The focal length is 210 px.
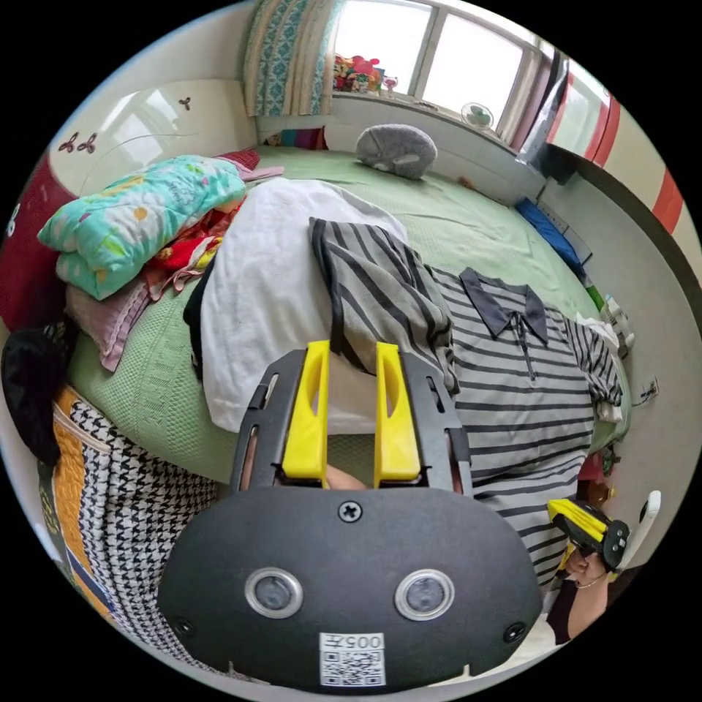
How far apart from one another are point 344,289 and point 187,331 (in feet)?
1.055

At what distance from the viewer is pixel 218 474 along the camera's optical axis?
0.264 meters

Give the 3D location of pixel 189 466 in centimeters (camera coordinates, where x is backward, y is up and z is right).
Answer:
(-25.1, -19.1, -27.9)

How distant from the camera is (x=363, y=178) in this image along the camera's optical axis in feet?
2.520

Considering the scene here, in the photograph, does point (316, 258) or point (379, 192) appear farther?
point (379, 192)

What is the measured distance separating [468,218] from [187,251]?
1078 millimetres

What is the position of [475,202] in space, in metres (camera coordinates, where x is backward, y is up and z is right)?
(-0.952, 0.975, 0.783)

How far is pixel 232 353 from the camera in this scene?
0.170 meters

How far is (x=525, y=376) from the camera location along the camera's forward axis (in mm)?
362

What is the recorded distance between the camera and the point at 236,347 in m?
0.173

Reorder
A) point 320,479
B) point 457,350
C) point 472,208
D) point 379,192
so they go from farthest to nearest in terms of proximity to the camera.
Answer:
point 472,208
point 379,192
point 457,350
point 320,479

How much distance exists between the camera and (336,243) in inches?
9.63

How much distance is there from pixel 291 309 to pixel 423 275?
0.235 metres

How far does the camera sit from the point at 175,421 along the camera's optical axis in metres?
0.243

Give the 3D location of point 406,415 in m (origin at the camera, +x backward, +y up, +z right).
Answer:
(-0.080, -0.025, 0.022)

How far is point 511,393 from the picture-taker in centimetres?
34.0

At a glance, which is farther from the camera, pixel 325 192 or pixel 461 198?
pixel 461 198

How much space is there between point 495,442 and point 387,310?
310mm

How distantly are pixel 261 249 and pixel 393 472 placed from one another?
23.2cm

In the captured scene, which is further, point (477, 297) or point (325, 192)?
point (477, 297)

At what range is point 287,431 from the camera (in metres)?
0.072

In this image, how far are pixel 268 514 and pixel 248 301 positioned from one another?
0.605ft

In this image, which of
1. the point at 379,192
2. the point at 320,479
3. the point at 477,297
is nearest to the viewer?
the point at 320,479
